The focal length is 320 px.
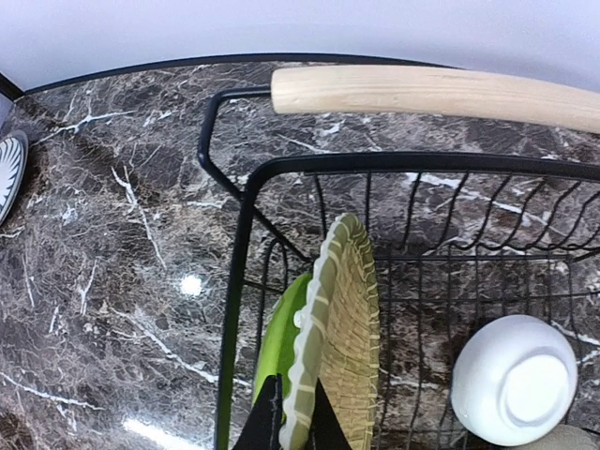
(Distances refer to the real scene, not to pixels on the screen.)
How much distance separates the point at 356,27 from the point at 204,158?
1.048 feet

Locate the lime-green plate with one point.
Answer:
(280, 346)

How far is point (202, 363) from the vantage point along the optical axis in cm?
28.3

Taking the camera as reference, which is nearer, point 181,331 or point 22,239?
point 181,331

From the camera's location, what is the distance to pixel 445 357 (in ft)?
0.808

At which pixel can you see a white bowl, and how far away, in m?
[514,378], 0.166 m

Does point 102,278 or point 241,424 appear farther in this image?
point 102,278

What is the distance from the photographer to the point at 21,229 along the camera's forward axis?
0.386 meters

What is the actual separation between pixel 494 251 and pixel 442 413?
158mm

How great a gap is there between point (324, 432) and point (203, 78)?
426 millimetres

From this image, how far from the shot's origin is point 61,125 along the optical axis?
0.431 metres

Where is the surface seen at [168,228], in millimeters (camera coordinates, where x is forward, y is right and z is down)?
(331, -133, 3)

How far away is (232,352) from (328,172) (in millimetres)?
95

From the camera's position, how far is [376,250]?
0.937 feet

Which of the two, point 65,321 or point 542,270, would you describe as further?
point 65,321

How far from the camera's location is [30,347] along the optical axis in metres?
0.324

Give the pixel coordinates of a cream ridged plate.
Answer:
[347, 309]

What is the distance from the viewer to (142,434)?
26.9 centimetres

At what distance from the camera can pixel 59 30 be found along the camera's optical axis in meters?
0.362

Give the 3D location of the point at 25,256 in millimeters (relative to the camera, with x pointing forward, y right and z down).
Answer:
(368, -400, 46)
